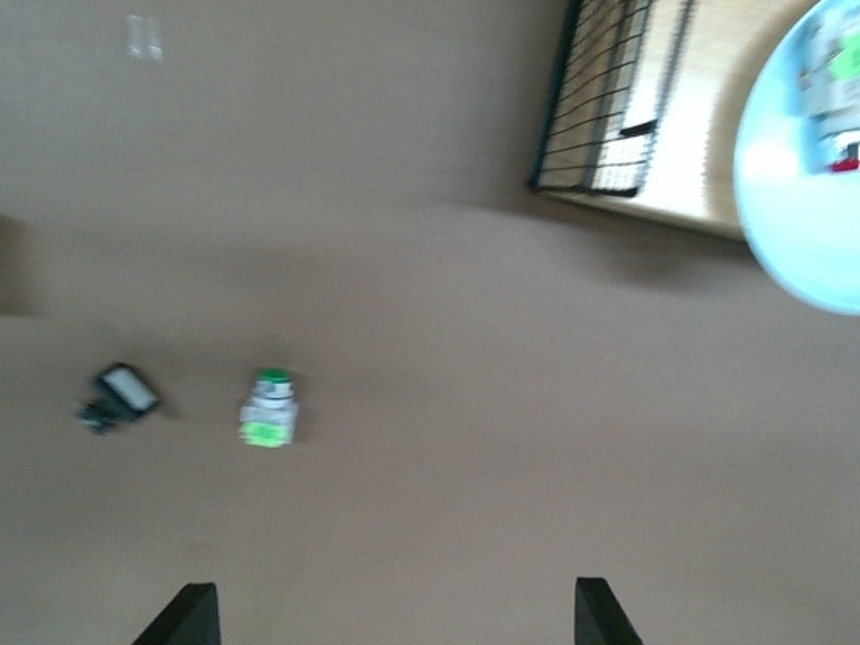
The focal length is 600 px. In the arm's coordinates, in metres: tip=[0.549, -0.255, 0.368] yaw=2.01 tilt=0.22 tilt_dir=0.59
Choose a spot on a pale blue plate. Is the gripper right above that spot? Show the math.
Pale blue plate: pixel (843, 238)
Where the gripper would land: (410, 305)
Error right in the picture ≈ 0.262 m
Error up in the picture ≈ 0.068 m
Picture right, in the arm's axes = (cos(yaw), sin(yaw)) = (cos(2.01), sin(2.01)) = (-0.425, 0.905)
Picture up, in the arm's axes = (-sin(yaw), cos(yaw)) = (-0.905, -0.425)
Move = error right * picture right + error up * picture up = 0.262 * (-0.425, 0.905) + 0.068 * (-0.905, -0.425) = (-0.173, 0.208) m
Goal = tip + move = (0.549, -0.255) + (-0.173, 0.208) = (0.376, -0.047) m
Length of the move = sqrt((-0.173)^2 + 0.208^2) = 0.271 m
Lined up (within 0.02 m)? 0.271 >= 0.02, so no
